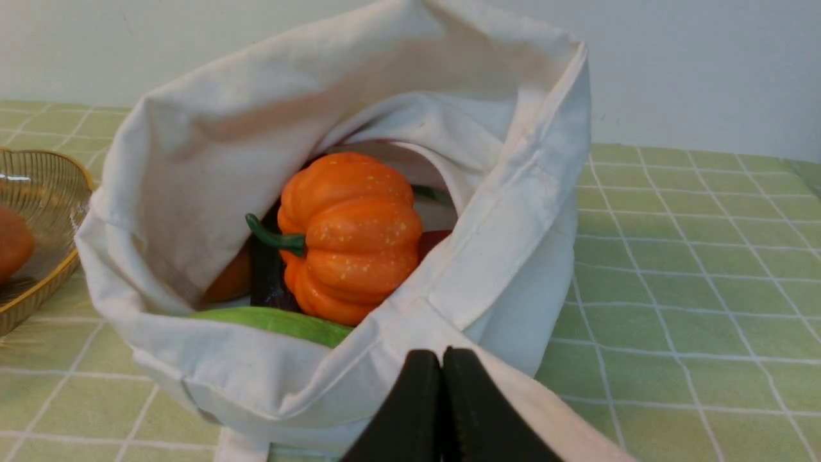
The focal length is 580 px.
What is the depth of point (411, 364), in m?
0.106
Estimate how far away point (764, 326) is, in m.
0.357
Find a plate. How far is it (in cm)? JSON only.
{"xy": [47, 183], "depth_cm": 43.5}
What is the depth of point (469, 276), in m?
0.175
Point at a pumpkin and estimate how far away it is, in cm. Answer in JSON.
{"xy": [349, 222], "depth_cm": 26.3}
